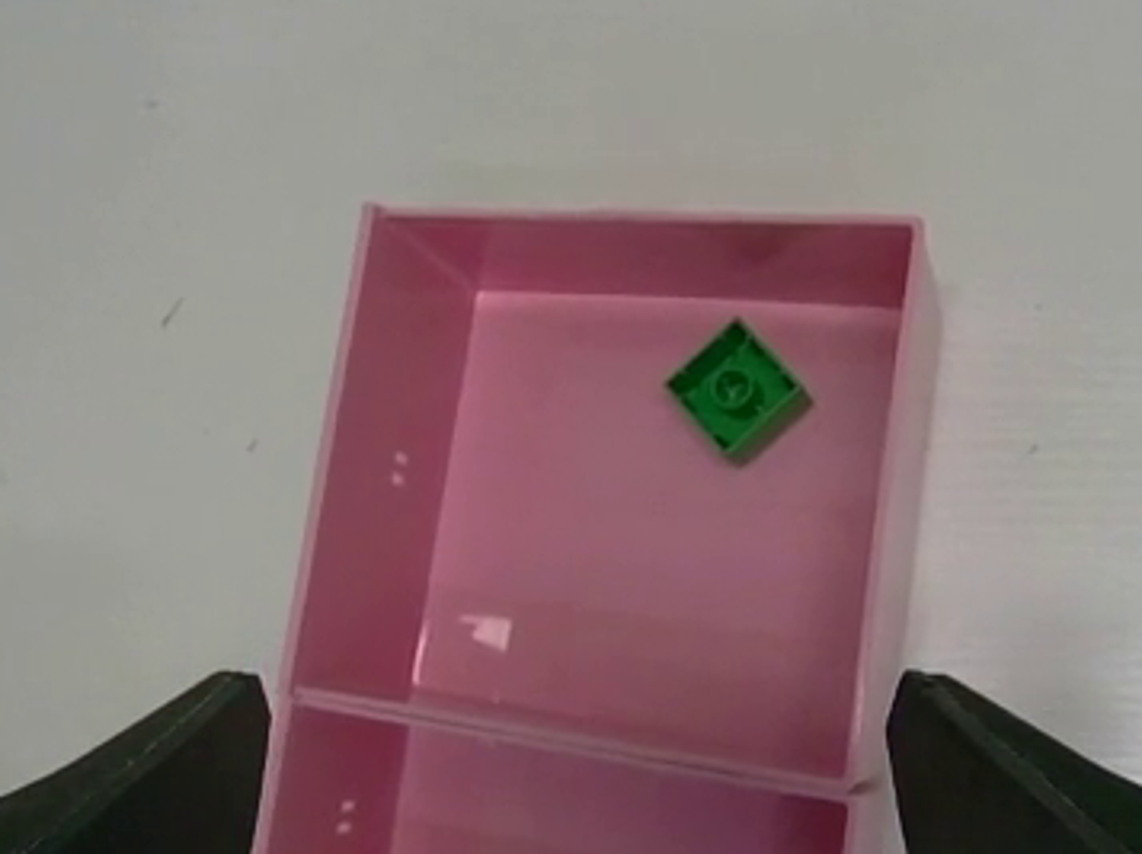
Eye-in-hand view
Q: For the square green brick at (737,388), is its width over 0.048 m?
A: No.
